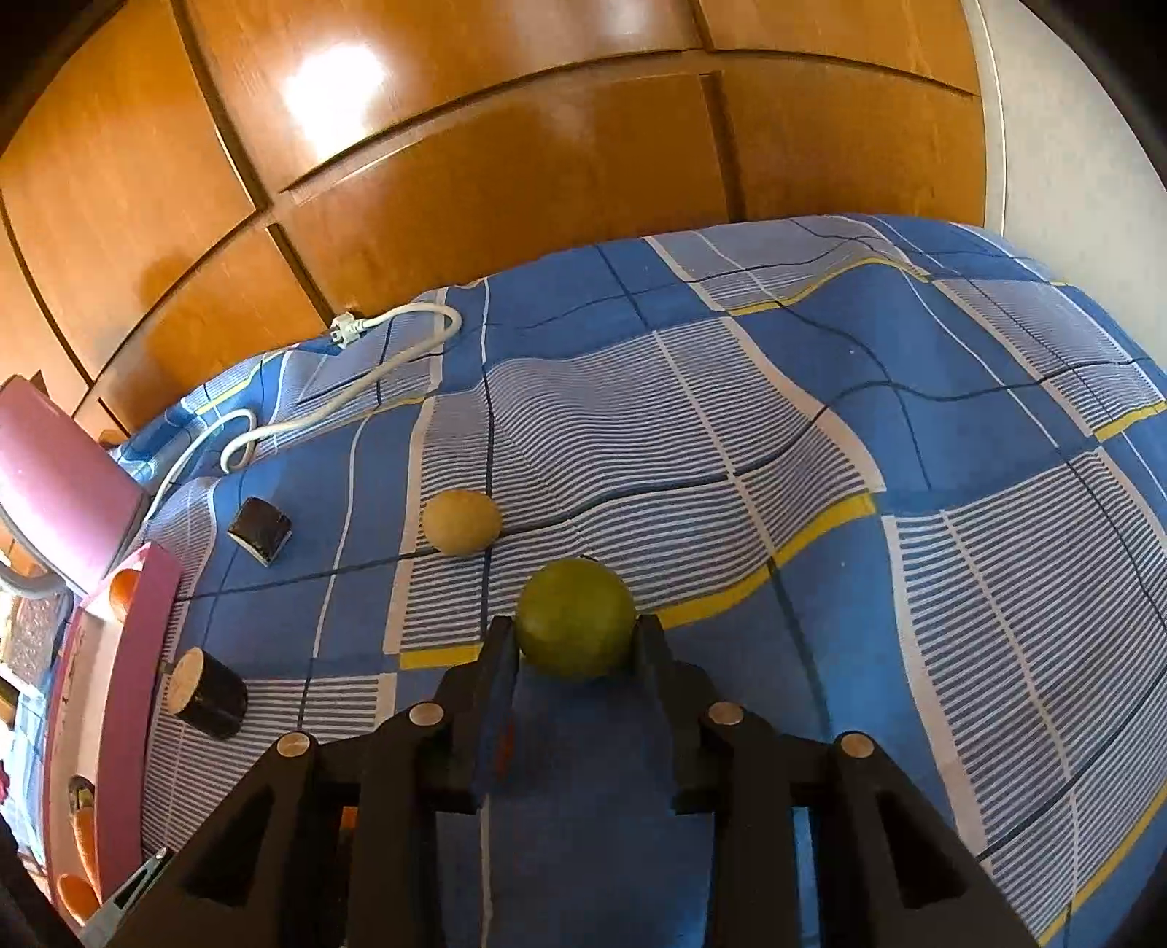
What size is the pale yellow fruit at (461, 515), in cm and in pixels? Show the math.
Real span ~ 2.4 cm
Opposite edges: (461, 488), (461, 556)
Span in pixels = 556 - 488 = 68 px
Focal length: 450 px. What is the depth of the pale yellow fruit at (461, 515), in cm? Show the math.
Distance from the camera = focal length * real span / span in pixels = 450 * 2.4 / 68 = 15.9 cm
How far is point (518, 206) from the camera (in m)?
0.308
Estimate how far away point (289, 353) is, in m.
0.332
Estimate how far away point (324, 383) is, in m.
0.289
